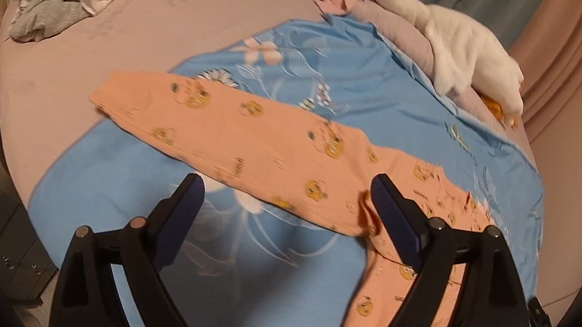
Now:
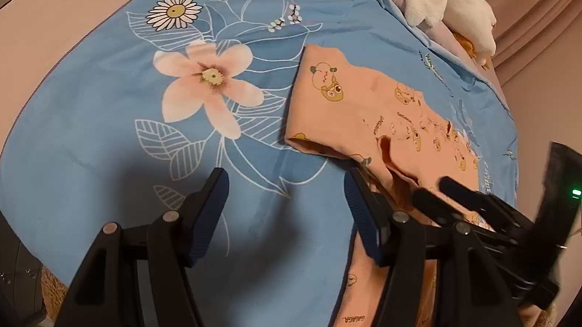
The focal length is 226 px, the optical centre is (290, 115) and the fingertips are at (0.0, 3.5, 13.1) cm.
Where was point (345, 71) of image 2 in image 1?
[365, 152]
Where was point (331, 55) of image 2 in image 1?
[353, 136]
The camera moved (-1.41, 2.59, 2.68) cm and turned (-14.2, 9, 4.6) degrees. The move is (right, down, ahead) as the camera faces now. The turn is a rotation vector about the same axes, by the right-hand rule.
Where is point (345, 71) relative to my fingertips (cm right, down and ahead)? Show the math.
Match in image 1: (365, 152)
Lens distortion: too large to triangulate
Estimated depth ≈ 26.6 cm
Right of the camera ≈ 6.8 cm
Down from the camera ≈ -5.4 cm
Offset = (right, down, depth) − fingertips = (6.8, -5.4, 26.6) − (0.0, 3.5, 13.1) = (6.8, -8.9, 13.5) cm
Would closing now pinch that exact spot? no
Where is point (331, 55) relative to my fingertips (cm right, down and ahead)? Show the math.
Match in image 1: (353, 136)
Lens distortion: too large to triangulate
Estimated depth ≈ 26.2 cm
Right of the camera ≈ 4.9 cm
Down from the camera ≈ -7.3 cm
Offset = (right, down, depth) − fingertips = (4.9, -7.3, 26.2) − (0.0, 3.5, 13.1) = (4.9, -10.8, 13.1) cm
Would closing now pinch that exact spot? no
